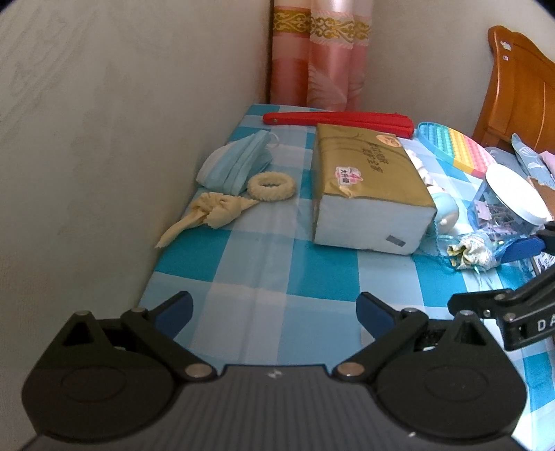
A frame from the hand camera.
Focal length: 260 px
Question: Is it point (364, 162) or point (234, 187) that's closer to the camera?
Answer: point (364, 162)

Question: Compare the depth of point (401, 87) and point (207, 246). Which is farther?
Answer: point (401, 87)

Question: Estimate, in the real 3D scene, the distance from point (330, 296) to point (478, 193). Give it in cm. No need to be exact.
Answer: approx. 24 cm

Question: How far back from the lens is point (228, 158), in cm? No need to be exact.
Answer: approx. 27 cm

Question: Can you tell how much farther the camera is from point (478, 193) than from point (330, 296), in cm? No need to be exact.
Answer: approx. 6 cm

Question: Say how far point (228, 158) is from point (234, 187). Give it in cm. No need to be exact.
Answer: approx. 4 cm

